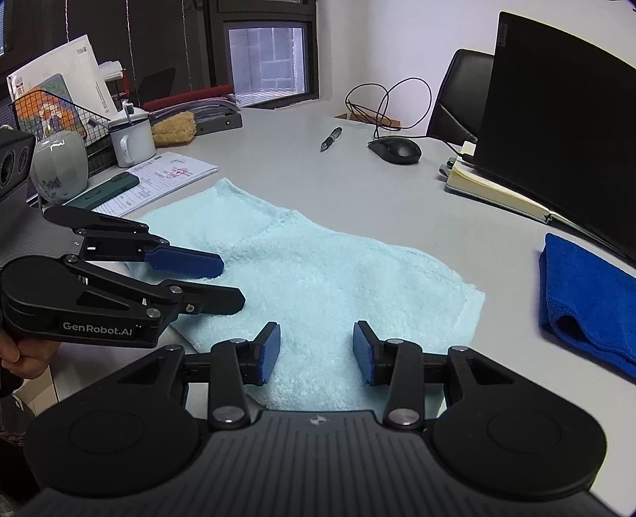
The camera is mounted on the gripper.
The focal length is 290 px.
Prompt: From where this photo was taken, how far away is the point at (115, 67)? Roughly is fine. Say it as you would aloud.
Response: Five hundred forty-three millimetres.

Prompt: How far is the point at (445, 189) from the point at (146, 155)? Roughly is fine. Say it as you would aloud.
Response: Five hundred fifty-eight millimetres.

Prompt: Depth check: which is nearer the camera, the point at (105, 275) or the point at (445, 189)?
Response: The point at (105, 275).

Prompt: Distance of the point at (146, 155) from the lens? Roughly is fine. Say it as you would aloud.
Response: Five hundred nineteen millimetres.

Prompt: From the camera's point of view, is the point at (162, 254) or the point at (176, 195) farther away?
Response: The point at (176, 195).

